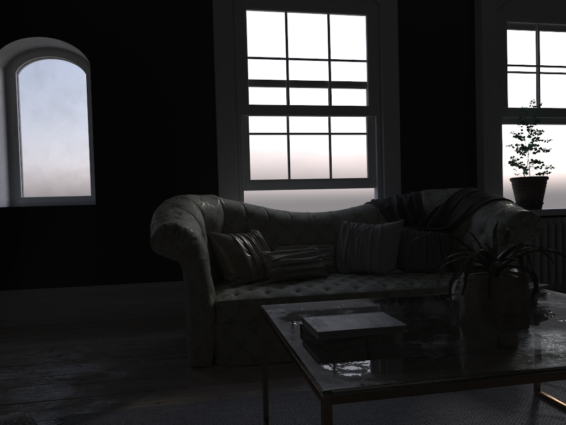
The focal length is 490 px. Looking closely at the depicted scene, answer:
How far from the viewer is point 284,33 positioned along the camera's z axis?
477 centimetres

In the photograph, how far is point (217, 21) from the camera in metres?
4.59

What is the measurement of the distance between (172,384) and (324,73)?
3.30 m

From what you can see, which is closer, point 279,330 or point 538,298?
point 279,330

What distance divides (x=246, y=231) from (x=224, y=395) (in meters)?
1.69

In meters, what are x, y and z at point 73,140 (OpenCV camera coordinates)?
(-2.07, -0.81, 4.83)

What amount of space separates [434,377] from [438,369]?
66 millimetres

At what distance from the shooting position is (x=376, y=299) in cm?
234

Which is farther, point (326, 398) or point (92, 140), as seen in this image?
point (92, 140)

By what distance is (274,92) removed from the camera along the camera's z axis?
477cm

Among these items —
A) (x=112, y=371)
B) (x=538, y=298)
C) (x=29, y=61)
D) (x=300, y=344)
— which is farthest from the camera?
(x=29, y=61)

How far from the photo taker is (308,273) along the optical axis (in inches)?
148

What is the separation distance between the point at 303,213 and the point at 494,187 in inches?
87.1

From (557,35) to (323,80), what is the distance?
270 cm

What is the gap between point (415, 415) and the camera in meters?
2.34

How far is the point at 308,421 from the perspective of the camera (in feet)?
7.55

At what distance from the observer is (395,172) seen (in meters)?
4.96

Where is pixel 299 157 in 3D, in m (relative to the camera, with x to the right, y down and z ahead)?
(0.16, -0.64, 4.89)

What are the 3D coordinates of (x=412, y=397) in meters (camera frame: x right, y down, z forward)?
(0.67, 0.91, 2.56)

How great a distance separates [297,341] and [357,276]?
2.26 m

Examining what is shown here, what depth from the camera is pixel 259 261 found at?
3.74 meters

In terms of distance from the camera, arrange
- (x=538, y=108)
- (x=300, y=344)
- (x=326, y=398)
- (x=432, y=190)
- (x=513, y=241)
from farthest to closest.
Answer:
(x=538, y=108), (x=432, y=190), (x=513, y=241), (x=300, y=344), (x=326, y=398)

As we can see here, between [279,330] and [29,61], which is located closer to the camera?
[279,330]
